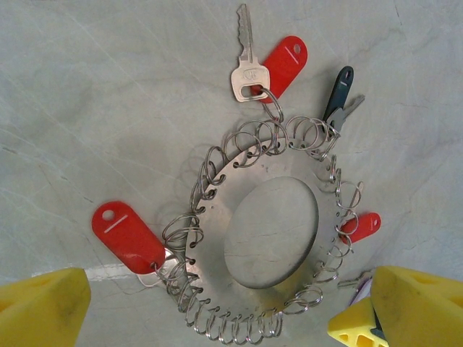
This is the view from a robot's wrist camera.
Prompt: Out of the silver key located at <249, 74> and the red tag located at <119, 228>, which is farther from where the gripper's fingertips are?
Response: silver key

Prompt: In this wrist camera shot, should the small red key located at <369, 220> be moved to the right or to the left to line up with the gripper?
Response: left

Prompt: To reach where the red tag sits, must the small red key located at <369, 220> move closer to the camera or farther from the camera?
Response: closer

